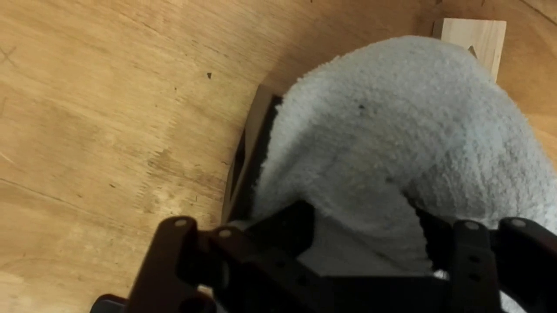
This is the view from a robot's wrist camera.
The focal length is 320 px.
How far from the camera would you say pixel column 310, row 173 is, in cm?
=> approximately 14.0 centimetres
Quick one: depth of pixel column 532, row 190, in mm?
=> approximately 128 millimetres
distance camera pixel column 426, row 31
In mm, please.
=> approximately 255 millimetres
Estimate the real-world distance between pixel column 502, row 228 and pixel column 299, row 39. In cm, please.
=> approximately 18.6 centimetres
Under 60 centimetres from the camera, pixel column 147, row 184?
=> yes
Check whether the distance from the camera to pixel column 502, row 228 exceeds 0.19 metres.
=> no
